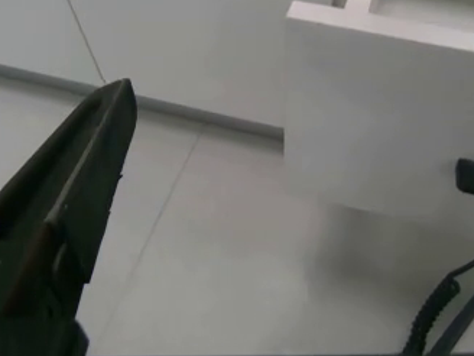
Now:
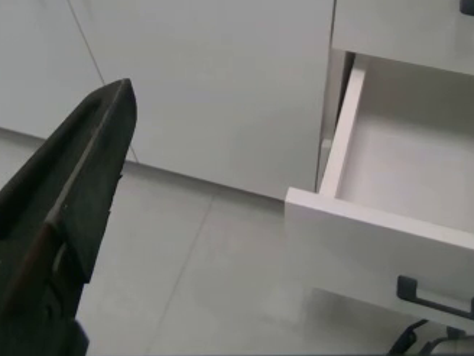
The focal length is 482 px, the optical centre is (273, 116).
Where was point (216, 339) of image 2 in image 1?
[199, 296]
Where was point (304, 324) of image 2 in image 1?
[310, 277]
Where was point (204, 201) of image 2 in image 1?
[188, 139]
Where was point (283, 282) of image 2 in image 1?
[284, 230]
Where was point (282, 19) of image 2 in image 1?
out of view
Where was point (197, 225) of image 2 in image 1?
[179, 164]
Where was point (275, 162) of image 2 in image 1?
[272, 67]
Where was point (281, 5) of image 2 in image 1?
out of view
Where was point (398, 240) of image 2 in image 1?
[466, 68]
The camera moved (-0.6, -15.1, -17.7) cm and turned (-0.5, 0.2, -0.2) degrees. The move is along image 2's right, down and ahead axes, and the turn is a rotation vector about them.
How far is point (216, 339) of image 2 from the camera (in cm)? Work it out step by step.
Match in image 1: (199, 296)
Lens distortion: small
With the camera's turn undone = (199, 296) rotated by (0.5, -0.2, 0.2) degrees = (197, 291)
Disparity in y = 291 − 339 = -48 px
Pixels from centre = 291 − 116 = 175 px
Depth = (focal length × move down − pixels from centre × move ahead) ÷ disparity = (482 × (-15.1) − 175 × (-17.7)) ÷ (-48) = (-7278.2 − (-3097.5)) ÷ (-48) = -4180.7 ÷ (-48) = 87.1 cm
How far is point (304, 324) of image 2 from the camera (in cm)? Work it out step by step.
Match in image 1: (310, 277)
Lens distortion: small
With the camera's turn undone = (310, 277) rotated by (0.5, -0.2, 0.2) degrees = (308, 272)
Disparity in y = 272 − 324 = -52 px
Pixels from centre = 272 − 116 = 156 px
Depth = (focal length × move down − pixels from centre × move ahead) ÷ disparity = (482 × (-15.1) − 156 × (-17.7)) ÷ (-52) = (-7278.2 − (-2761.2)) ÷ (-52) = -4517 ÷ (-52) = 86.9 cm
